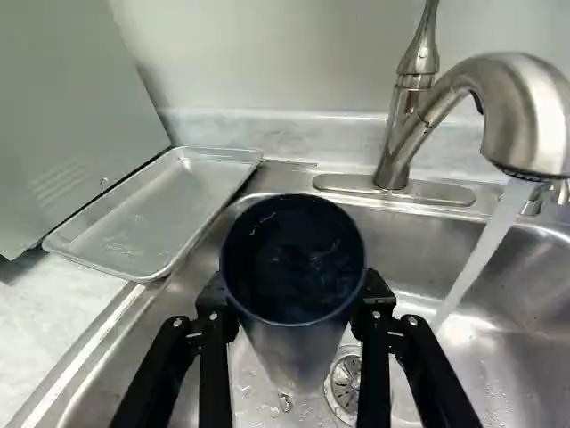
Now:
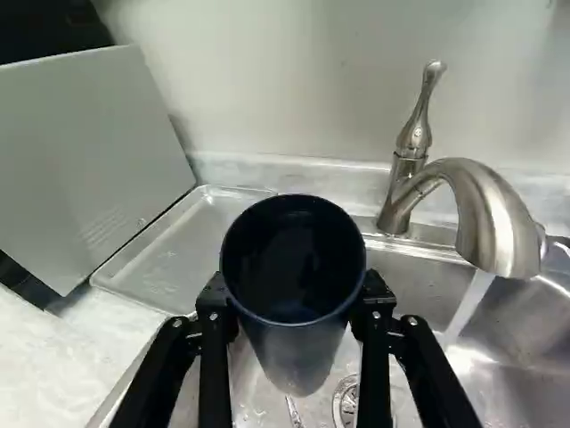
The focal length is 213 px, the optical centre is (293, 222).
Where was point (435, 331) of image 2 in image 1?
[433, 300]
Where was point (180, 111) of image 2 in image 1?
[149, 58]
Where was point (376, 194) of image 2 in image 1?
[372, 151]
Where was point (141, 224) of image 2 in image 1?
[104, 184]
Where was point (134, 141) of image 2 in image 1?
[90, 83]
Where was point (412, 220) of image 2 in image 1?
[412, 176]
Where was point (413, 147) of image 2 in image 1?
[418, 73]
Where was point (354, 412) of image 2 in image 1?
[346, 385]
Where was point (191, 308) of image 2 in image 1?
[158, 273]
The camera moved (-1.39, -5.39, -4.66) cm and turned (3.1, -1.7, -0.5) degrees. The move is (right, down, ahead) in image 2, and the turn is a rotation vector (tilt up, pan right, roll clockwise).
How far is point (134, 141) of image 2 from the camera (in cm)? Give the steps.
Same point in image 1: (90, 83)
Lens distortion: too large to triangulate
Depth by eye ~ 39.3 cm
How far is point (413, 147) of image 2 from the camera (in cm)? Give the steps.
Same point in image 1: (418, 73)
Lens distortion: small
With the camera's turn undone = (418, 73) rotated by (-3.1, 1.7, 0.5) degrees = (423, 88)
Disparity in y = 88 - 147 = -59 px
Pixels from centre = 88 - 222 = -134 px
Depth = (focal length * move down - pixels from centre * move ahead) / disparity = (213 * (-5.39) - (-134) * (-4.66)) / (-59) = (-1148.07 - 624.44) / (-59) = -1772.51 / (-59) = 30.0 cm
